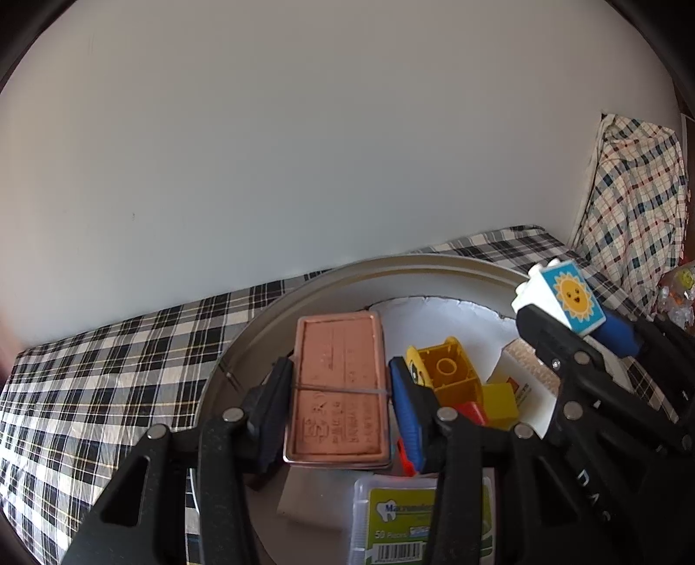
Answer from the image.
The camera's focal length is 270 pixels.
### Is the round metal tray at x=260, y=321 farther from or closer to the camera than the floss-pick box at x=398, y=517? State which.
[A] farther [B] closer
A

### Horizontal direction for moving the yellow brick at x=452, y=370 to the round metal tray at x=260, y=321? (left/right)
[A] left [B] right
A

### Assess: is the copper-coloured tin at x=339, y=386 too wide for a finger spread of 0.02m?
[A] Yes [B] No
A

